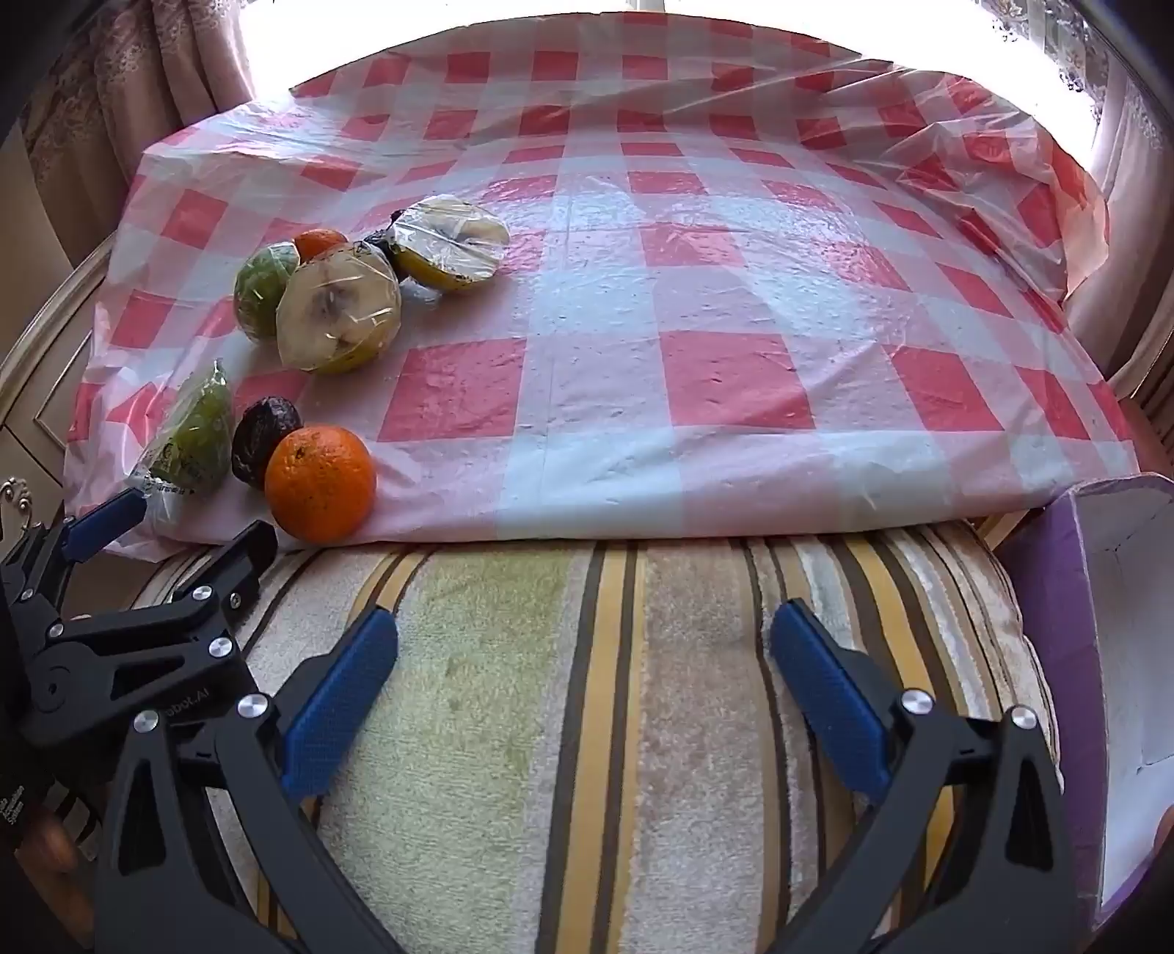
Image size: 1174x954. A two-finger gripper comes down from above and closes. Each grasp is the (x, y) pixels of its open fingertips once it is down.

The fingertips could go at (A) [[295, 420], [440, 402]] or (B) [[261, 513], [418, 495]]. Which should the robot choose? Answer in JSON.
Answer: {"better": "B", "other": "misses"}

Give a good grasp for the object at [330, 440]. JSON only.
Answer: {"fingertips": [[276, 563], [393, 437]]}

